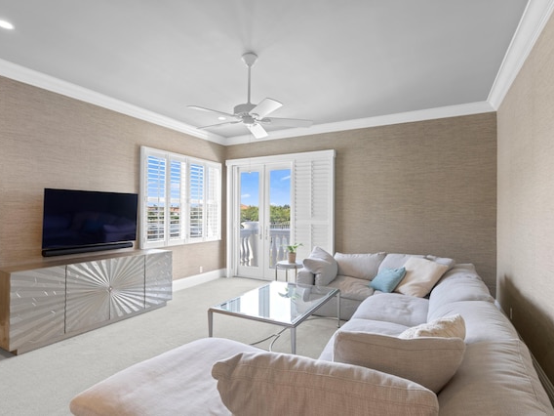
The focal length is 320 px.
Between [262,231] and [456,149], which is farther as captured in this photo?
[262,231]

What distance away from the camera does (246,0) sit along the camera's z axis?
2195mm

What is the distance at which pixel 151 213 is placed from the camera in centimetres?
461

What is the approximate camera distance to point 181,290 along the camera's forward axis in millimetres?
5067

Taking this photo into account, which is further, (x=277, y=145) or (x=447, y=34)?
(x=277, y=145)

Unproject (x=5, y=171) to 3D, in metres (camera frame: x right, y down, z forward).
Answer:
(-2.71, -0.36, 3.08)

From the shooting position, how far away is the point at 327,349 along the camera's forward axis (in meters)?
2.01

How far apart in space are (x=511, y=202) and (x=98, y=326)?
459cm

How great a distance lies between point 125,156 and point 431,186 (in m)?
4.27

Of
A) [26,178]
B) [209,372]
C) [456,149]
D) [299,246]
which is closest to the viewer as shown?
[209,372]

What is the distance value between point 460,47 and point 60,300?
14.5ft

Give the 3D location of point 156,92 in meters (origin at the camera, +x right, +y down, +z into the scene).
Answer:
(-1.47, -1.41, 3.83)

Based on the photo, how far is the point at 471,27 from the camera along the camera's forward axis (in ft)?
8.45

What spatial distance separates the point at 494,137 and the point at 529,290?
2.31m

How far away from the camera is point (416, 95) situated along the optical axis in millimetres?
3990

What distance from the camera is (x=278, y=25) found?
2.48 metres

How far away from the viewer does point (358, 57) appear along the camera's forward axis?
9.91ft

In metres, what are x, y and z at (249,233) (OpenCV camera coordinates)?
(-0.54, 0.50, 6.10)

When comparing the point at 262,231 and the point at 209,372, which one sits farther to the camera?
the point at 262,231

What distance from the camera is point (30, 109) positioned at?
3288mm

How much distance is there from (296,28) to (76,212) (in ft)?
9.77

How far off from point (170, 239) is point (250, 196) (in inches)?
70.0

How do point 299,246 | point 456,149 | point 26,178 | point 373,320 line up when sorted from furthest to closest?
point 299,246 > point 456,149 > point 26,178 > point 373,320
